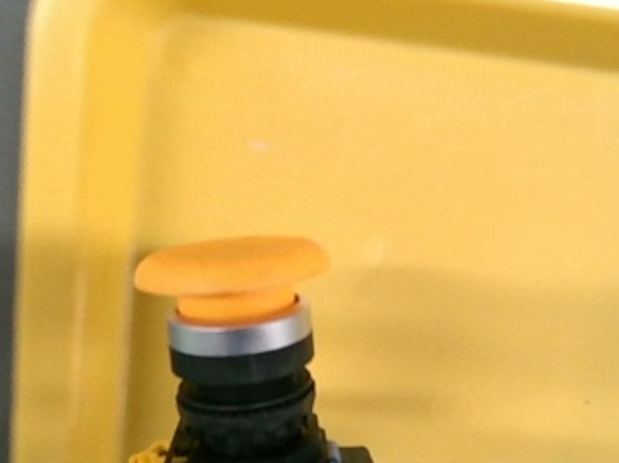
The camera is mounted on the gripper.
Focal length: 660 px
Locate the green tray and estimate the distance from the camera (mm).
I'd need a view that shows the green tray, and this one doesn't.

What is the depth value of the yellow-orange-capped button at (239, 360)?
Depth: 126 mm.

